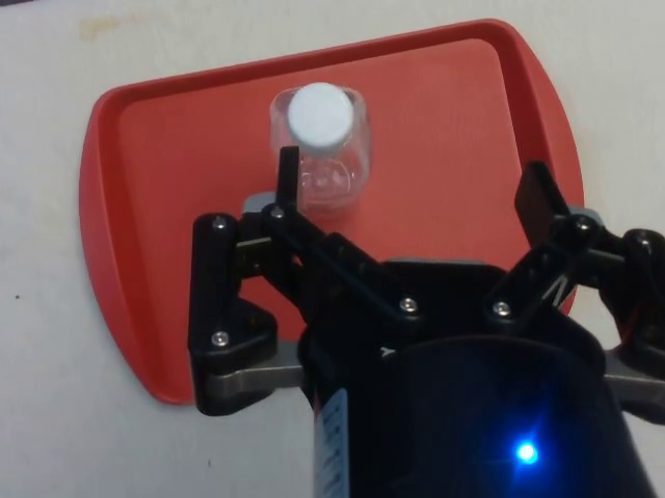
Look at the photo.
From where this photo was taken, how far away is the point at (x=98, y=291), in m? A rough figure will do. Approximately 0.50 metres.
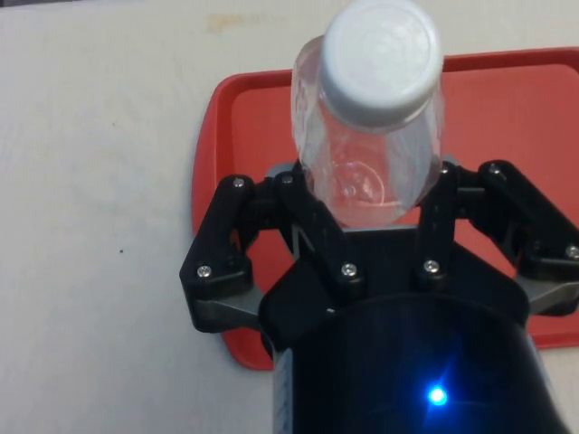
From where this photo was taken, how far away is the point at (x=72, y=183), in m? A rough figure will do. Approximately 0.50 metres.
